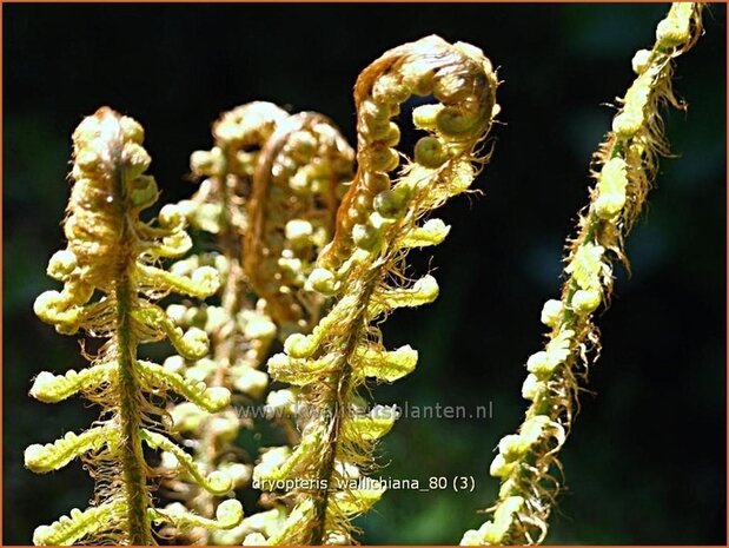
How far away does the fiddlehead seen at (233, 310) sit from the point where this was shot, in m? Number only.
0.538
Can you measure the fiddlehead seen at (233, 310) to the fern stem seen at (131, 418), in m? Number only.
0.147
depth of the curled fiddlehead tip seen at (124, 319)
Use m. Number only.
0.382
Need the curled fiddlehead tip seen at (124, 319)'s length. Use m. Number only.
0.091
